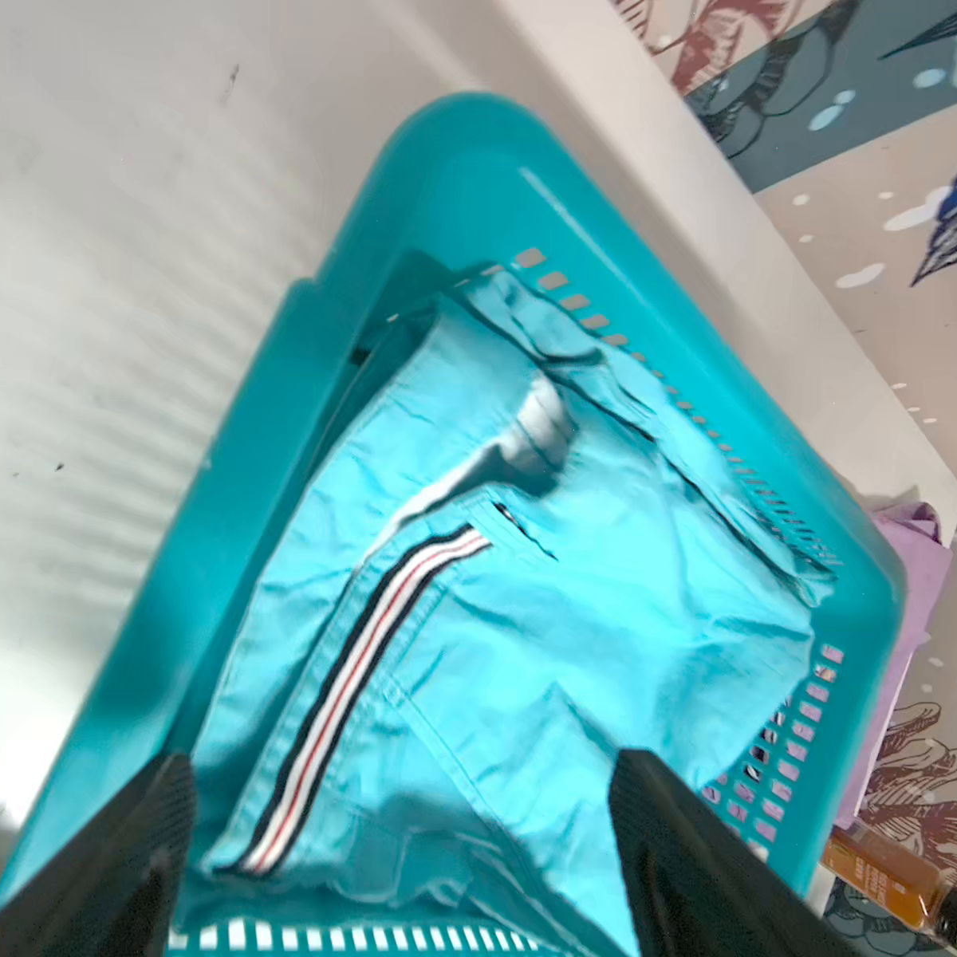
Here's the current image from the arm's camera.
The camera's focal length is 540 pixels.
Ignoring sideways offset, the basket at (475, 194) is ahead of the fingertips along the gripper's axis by 9.8 cm.
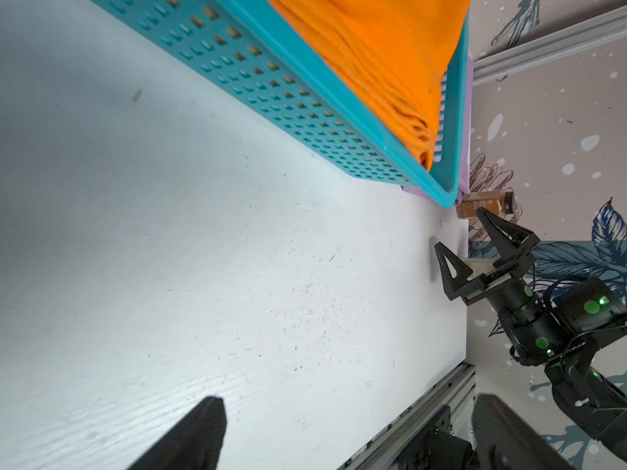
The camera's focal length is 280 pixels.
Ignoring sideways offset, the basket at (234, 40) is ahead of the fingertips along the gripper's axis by 9.8 cm.
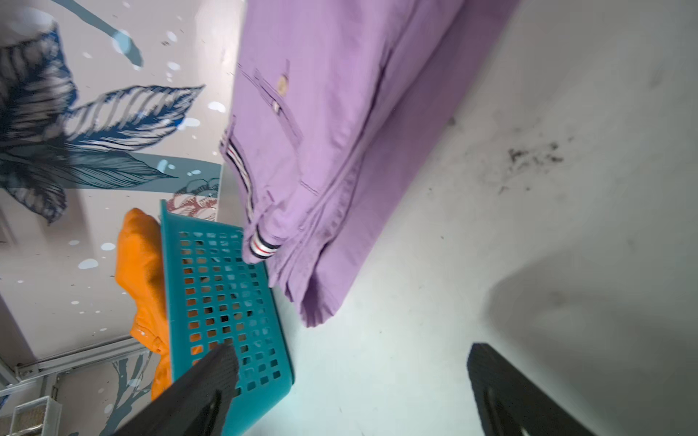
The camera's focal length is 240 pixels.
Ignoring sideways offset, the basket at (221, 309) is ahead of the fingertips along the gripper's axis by 11.6 cm.
